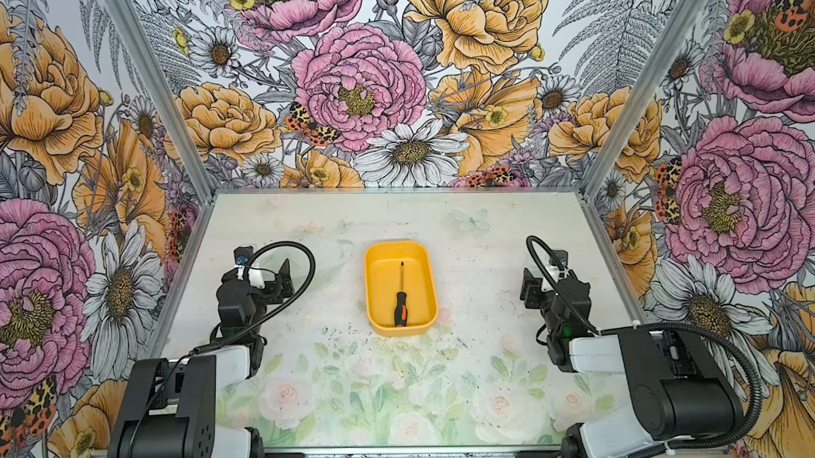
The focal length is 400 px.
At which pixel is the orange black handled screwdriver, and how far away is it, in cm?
(401, 311), 93.9 cm
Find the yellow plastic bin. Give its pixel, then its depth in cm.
(382, 264), 105.3 cm
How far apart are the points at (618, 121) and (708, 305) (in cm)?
52.0
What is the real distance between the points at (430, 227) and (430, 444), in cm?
56.8
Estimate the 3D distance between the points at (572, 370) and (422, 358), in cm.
32.4
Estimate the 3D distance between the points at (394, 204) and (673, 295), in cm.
73.6
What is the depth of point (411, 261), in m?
1.06
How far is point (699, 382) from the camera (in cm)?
47.5
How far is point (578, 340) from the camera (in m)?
0.69
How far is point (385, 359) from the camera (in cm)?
90.0
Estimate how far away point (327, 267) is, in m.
1.07
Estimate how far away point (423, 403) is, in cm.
84.3
